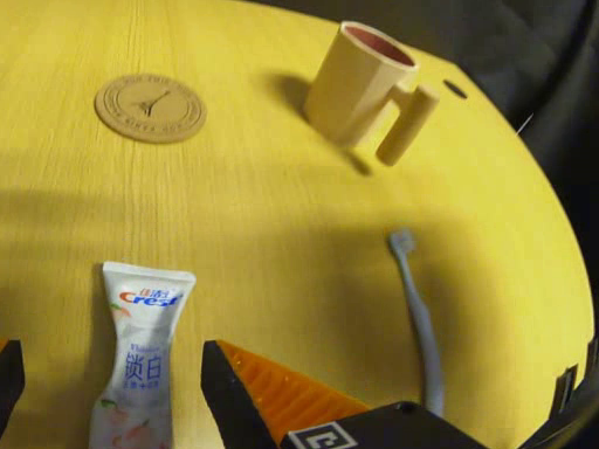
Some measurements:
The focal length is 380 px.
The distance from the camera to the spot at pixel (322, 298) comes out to 0.244 m.
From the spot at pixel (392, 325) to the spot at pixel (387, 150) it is 0.154 m.
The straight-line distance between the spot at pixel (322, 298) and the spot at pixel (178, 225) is 0.108 m.
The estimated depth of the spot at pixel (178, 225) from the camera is 0.221 m.
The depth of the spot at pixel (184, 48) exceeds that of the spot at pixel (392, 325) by 0.090 m.
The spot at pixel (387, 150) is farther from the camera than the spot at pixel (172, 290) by 0.128 m.
